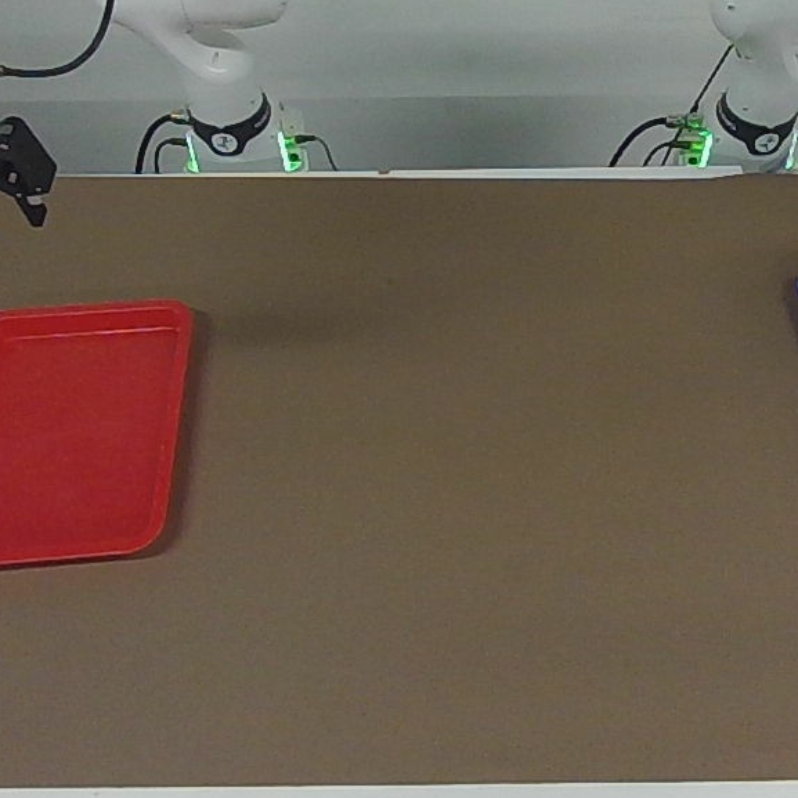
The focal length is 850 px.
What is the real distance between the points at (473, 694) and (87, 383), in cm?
58.9
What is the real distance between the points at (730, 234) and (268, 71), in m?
1.12
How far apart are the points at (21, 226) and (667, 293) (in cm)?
89.2
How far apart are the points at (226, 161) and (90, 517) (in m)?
0.61
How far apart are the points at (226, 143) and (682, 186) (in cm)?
68.4
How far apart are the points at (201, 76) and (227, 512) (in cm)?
62.5
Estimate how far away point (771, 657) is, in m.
0.85
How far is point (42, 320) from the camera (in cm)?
105.4
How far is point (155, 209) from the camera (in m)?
1.21
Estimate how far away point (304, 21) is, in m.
1.73
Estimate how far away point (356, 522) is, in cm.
92.8
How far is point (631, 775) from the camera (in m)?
0.79
